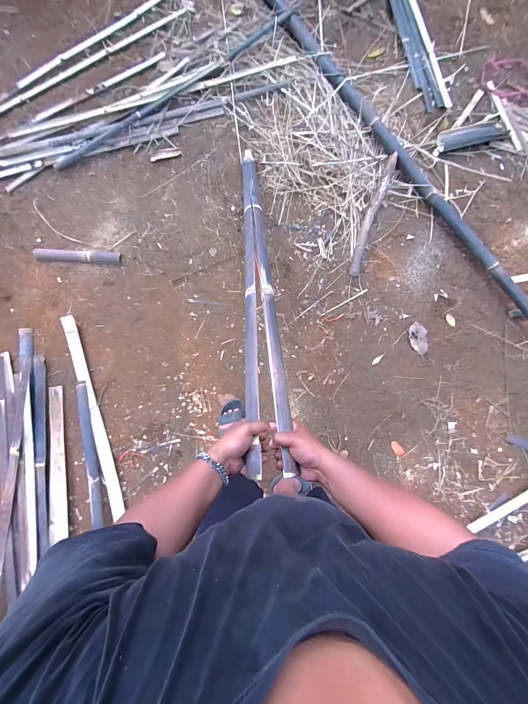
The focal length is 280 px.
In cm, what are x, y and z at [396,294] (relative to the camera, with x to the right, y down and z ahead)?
(62.4, -27.2, 133.2)

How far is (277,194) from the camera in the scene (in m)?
1.38

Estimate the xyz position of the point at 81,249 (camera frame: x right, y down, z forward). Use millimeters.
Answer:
(-862, -485, 1336)

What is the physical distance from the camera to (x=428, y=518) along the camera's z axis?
367mm

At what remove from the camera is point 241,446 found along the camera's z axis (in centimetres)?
50.6

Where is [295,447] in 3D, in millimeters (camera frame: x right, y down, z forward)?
(56, 168, 498)

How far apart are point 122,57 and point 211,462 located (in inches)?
80.77

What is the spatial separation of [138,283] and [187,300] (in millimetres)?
250

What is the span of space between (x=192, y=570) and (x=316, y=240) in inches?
54.33

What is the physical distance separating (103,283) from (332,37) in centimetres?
168.9

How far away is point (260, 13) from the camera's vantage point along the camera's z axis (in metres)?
1.43

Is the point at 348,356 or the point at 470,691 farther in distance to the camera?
the point at 348,356

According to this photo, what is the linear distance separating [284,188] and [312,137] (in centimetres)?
27.6

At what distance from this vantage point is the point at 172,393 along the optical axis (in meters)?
1.30

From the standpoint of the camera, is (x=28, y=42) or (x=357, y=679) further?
(x=28, y=42)

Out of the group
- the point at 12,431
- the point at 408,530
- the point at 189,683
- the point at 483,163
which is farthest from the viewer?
the point at 483,163

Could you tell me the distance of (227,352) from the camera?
4.378ft

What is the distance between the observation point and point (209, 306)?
134.9 centimetres

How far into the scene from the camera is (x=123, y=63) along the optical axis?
4.758ft

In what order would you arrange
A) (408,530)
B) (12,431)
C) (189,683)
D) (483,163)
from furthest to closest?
(483,163)
(12,431)
(408,530)
(189,683)

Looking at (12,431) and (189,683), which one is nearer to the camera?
(189,683)

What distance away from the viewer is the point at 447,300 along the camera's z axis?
1.32 m

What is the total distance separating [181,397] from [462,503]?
1315 mm
